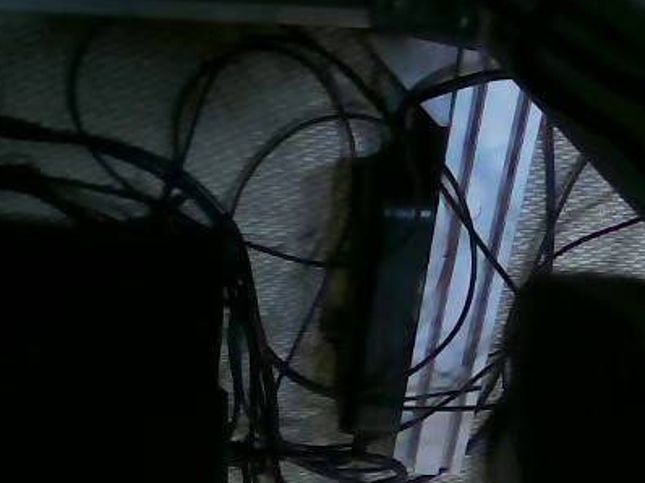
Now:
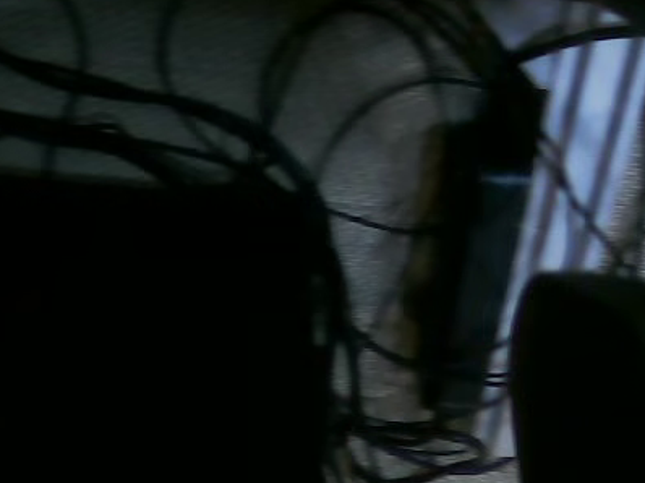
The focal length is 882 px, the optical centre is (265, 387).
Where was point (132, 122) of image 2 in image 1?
[45, 161]
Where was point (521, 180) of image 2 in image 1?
[423, 213]
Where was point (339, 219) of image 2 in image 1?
[254, 250]
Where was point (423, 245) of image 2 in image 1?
[336, 275]
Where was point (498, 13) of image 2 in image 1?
[395, 54]
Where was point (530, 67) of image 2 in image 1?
[430, 105]
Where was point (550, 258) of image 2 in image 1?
[456, 286]
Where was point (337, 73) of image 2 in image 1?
[245, 111]
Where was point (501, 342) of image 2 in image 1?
[415, 367]
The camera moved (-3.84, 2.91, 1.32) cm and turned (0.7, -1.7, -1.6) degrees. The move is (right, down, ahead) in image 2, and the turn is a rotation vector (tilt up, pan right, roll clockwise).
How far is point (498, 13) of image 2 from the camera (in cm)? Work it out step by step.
Same point in image 1: (395, 54)
Lens distortion: small
With the camera's turn undone = (395, 54) rotated by (-0.7, 1.7, 1.6) degrees = (430, 69)
Disparity in x = 430 - 498 = -68 px
Pixels from centre = 430 - 265 = 165 px
Depth = (focal length * move right - pixels from centre * move ahead) / disparity = (882 * (-3.84) - 165 * 1.32) / (-68) = (-3386.88 - 217.8) / (-68) = -3604.68 / (-68) = 53.0 cm
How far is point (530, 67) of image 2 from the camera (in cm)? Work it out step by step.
Same point in image 1: (430, 105)
Lens distortion: small
With the camera's turn undone = (430, 105) rotated by (-0.7, 1.7, 1.6) degrees = (464, 120)
Disparity in x = 464 - 530 = -66 px
Pixels from centre = 464 - 265 = 199 px
Depth = (focal length * move right - pixels from centre * move ahead) / disparity = (882 * (-3.84) - 199 * 1.32) / (-66) = (-3386.88 - 262.68) / (-66) = -3649.56 / (-66) = 55.3 cm
